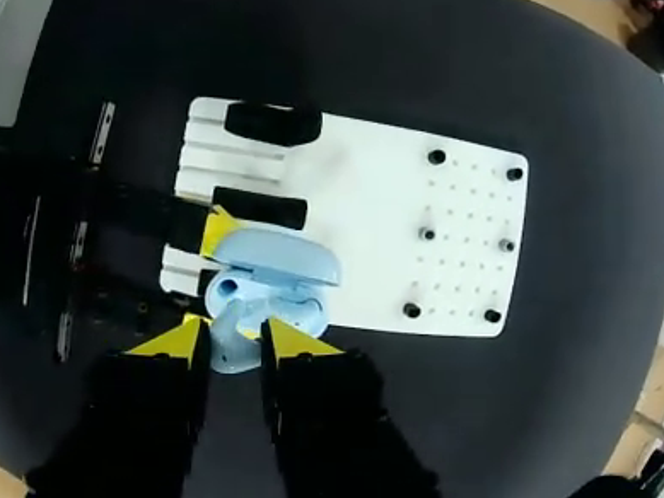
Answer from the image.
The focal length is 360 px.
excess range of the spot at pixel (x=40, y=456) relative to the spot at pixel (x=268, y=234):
13.6 cm
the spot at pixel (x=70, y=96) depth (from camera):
23.9 cm
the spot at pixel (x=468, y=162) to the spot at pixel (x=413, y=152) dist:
5.1 cm
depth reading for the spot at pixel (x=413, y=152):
27.5 cm
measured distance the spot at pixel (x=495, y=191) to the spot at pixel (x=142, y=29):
34.1 cm
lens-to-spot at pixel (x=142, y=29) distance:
24.2 cm
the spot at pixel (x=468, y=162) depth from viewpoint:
28.2 cm
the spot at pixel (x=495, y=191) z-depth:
28.7 cm
